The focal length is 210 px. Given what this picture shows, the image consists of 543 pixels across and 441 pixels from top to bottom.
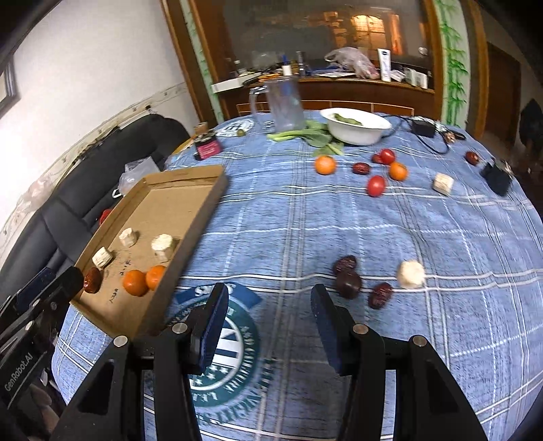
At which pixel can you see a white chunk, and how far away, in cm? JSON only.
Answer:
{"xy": [411, 274], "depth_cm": 16.4}

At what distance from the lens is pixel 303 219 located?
0.868 feet

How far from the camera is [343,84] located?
69.9 cm

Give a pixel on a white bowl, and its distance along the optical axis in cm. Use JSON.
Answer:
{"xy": [356, 132], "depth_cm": 33.4}

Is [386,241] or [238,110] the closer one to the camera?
[386,241]

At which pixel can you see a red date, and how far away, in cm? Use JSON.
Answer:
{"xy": [92, 280], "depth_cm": 22.6}

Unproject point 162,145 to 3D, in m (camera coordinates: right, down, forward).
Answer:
(-0.646, -0.543, 1.077)

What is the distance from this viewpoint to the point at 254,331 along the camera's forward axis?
0.586ft

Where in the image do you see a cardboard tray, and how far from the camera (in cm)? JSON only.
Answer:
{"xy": [190, 176], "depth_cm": 36.2}

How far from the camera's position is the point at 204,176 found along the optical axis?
35.4cm

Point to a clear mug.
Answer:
(283,104)

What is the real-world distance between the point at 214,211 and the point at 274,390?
25.6 cm

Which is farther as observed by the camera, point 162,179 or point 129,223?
point 162,179

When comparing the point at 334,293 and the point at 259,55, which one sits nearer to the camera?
the point at 334,293

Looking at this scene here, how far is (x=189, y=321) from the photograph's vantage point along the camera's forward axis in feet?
0.25

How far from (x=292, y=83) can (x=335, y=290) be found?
1.374ft

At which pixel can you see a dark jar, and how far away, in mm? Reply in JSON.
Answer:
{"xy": [207, 148], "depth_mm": 436}

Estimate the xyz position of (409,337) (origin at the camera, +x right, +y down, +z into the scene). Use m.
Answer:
(0.127, 0.092, 0.138)

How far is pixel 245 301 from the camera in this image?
0.657 feet

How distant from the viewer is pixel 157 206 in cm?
35.0

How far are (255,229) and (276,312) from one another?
117 mm

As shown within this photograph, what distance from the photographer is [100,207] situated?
802mm

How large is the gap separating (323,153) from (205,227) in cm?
25.3
